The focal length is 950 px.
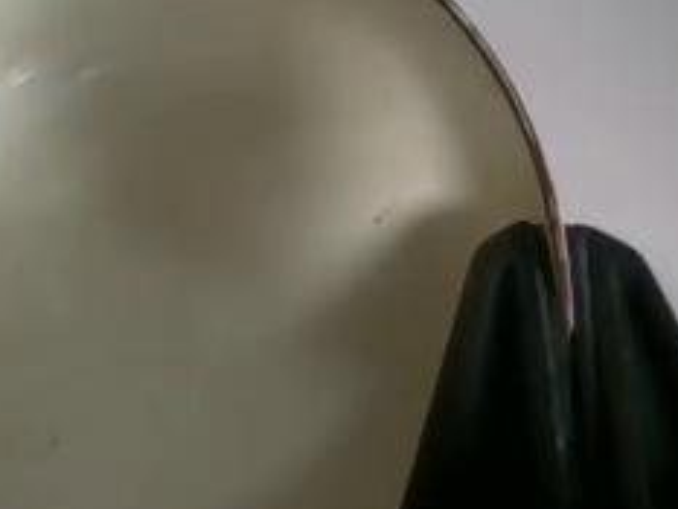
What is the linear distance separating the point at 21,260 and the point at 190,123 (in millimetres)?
42

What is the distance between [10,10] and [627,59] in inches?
4.59

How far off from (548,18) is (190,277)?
0.087 m

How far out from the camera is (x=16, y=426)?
18.8 centimetres

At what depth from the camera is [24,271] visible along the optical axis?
7.57 inches

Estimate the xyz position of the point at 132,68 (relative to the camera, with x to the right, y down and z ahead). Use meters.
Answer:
(-0.037, -0.035, 0.188)

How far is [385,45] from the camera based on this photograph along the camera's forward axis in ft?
0.542

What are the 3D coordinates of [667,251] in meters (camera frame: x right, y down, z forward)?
(0.060, -0.001, 0.168)

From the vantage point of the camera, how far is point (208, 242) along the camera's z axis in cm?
18.3

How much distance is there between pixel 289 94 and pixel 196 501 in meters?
0.075

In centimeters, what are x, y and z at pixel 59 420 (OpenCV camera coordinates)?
(-5.0, 3.1, 18.7)

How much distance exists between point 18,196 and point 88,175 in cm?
1.4

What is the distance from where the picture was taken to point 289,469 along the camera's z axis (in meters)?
0.172

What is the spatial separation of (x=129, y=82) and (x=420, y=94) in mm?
59

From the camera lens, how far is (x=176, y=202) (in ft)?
0.610

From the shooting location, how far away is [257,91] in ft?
0.586

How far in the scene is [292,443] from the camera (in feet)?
0.567

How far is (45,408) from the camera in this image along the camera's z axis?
0.188 metres
